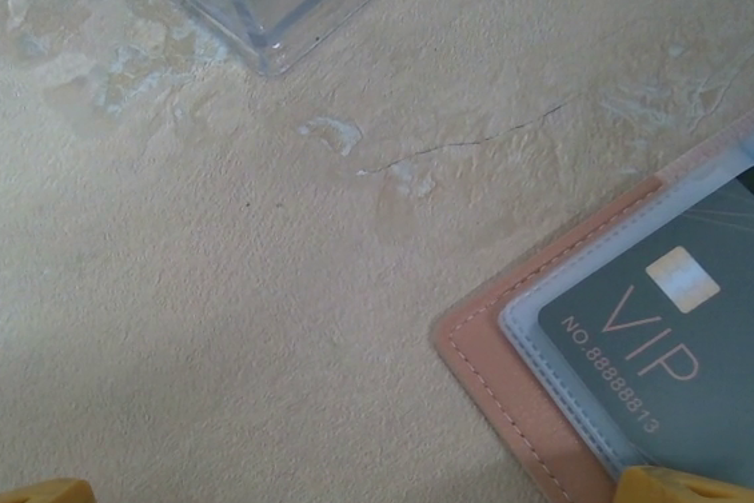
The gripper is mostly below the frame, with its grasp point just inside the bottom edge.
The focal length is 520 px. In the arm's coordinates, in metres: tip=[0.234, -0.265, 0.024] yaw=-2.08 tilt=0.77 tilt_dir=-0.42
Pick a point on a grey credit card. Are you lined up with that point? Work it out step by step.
Grey credit card: at (666, 332)
Where the gripper would land if it went straight down: (353, 494)
Error right in the image ≈ 0.060 m
Error up in the image ≈ 0.029 m
Image right, in the arm's axes = (cos(yaw), sin(yaw)) = (cos(-2.08), sin(-2.08)) = (-0.487, -0.873)
Image up, in the arm's axes = (-sin(yaw), cos(yaw)) = (0.873, -0.487)
Move = error right * image right + error up * image up = 0.060 * (-0.487, -0.873) + 0.029 * (0.873, -0.487) = (-0.004, -0.067) m
Target = tip + move = (0.234, -0.265) + (-0.004, -0.067) = (0.230, -0.332) m
Distance to move = sqrt((-0.004)^2 + (-0.067)^2) = 0.067 m
Lined up (within 0.02 m)? 0.067 >= 0.02, so no
